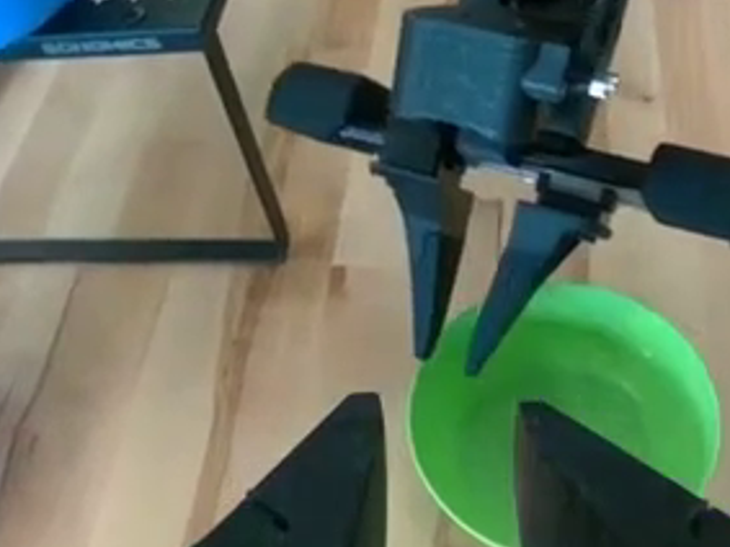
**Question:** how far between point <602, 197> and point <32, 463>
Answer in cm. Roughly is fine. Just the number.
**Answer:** 29

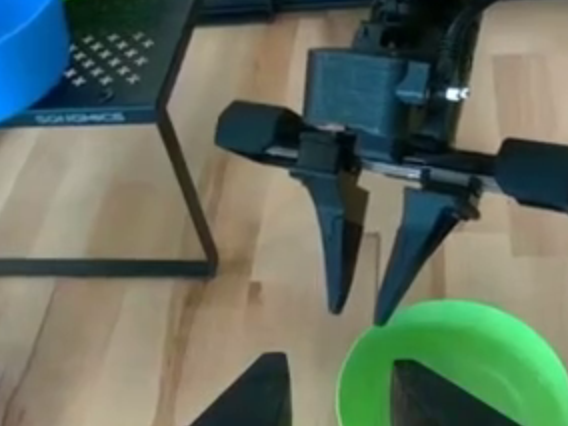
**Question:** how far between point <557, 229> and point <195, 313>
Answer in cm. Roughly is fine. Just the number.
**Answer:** 25

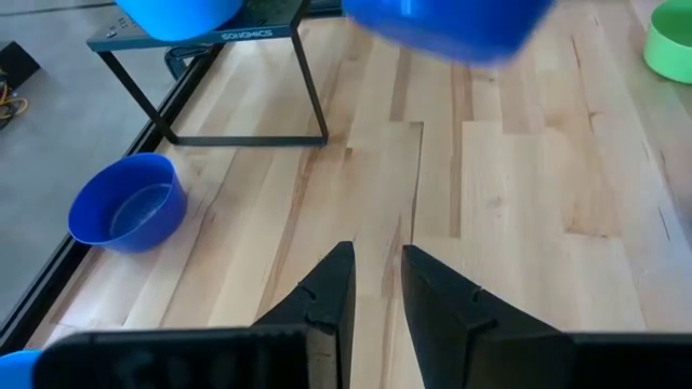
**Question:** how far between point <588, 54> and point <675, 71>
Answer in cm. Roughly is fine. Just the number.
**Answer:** 9

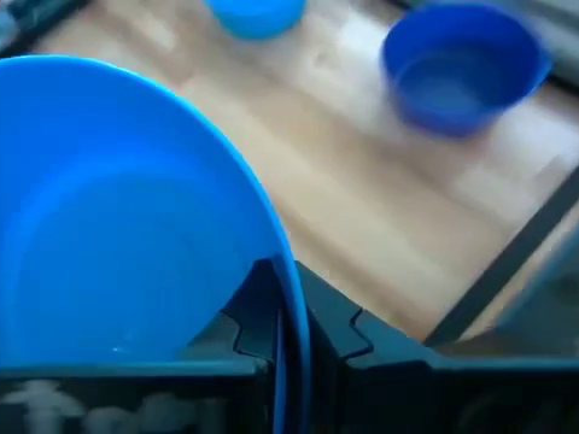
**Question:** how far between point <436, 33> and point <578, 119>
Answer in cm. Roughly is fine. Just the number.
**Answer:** 13

